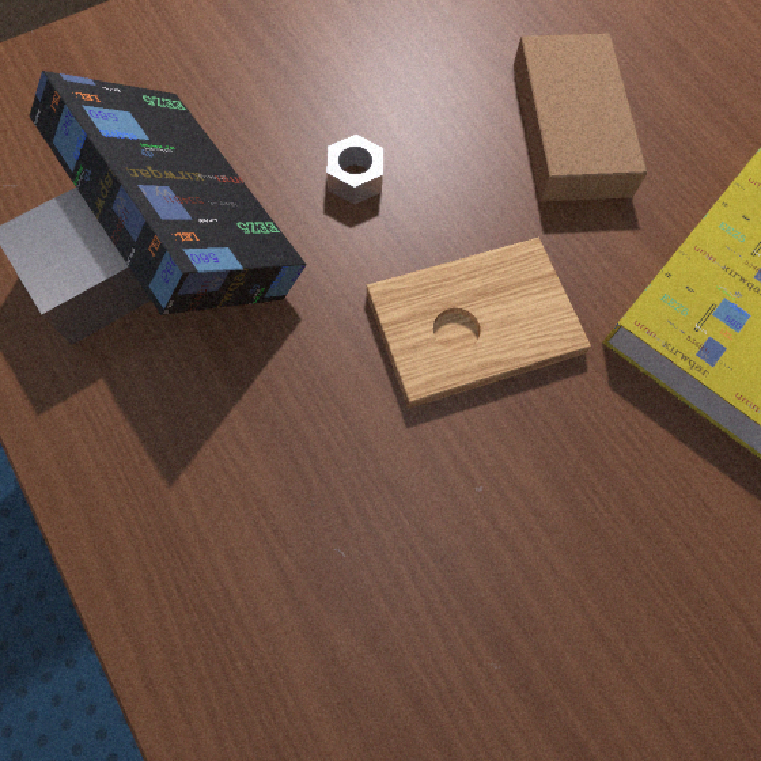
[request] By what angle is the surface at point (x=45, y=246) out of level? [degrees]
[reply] 0°
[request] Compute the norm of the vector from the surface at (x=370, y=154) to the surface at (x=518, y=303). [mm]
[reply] 124 mm
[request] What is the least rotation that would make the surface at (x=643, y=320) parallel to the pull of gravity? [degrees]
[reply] 90°
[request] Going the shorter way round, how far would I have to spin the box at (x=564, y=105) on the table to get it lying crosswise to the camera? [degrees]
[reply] 85°
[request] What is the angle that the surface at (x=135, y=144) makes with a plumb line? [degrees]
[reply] 51°
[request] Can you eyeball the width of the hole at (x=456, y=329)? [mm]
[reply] 25 mm
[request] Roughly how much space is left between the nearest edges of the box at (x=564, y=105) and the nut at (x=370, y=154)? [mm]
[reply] 92 mm
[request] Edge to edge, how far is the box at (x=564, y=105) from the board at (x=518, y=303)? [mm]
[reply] 31 mm
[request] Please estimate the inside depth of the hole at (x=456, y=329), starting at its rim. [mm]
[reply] 6 mm
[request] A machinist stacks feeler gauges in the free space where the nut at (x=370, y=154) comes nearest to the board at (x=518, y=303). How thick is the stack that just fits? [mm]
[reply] 59 mm
